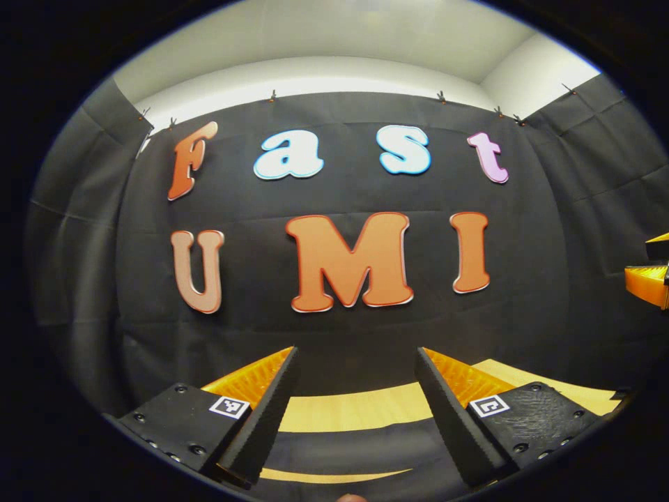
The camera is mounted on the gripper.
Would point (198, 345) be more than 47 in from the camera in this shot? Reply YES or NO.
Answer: NO.
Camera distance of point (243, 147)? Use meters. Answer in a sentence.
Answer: Along the camera's viewing axis, point (243, 147) is 0.707 m out.
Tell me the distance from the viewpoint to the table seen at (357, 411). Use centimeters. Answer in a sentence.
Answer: The depth of the table seen at (357, 411) is 53.7 cm.
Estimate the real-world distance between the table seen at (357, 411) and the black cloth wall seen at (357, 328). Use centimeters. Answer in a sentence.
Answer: The direct distance between the table seen at (357, 411) and the black cloth wall seen at (357, 328) works out to 33.3 cm.
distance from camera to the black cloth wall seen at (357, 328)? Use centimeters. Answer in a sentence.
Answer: The black cloth wall seen at (357, 328) sits 64.4 cm from the camera.
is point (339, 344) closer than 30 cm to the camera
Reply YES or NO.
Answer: NO.
